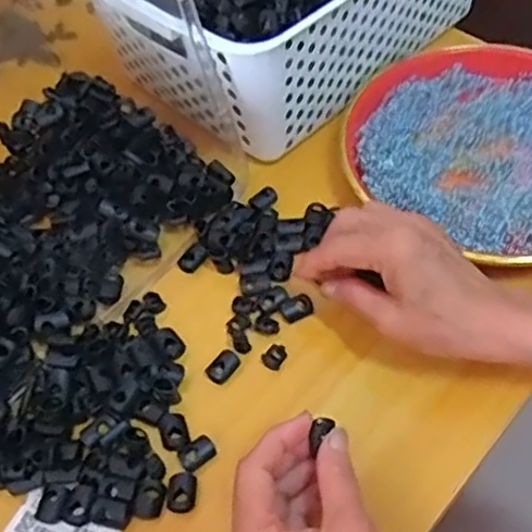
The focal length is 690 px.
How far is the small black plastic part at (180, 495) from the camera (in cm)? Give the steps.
Opposite edges: (182, 471), (182, 513)
Real span ≈ 2.3 cm
Apparent span = 513 - 471 = 42 px
Distance = focal length · real span / apparent span = 690 · 2.3 / 42 = 37.8 cm
